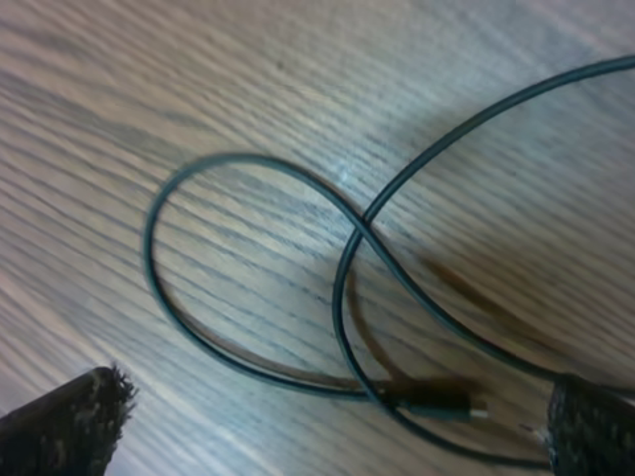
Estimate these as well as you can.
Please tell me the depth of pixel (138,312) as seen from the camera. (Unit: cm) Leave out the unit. 20.8
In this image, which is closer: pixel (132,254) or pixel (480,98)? pixel (480,98)
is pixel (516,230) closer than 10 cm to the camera no
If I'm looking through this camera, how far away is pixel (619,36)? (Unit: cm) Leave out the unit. 13.8
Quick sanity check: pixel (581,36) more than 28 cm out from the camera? no
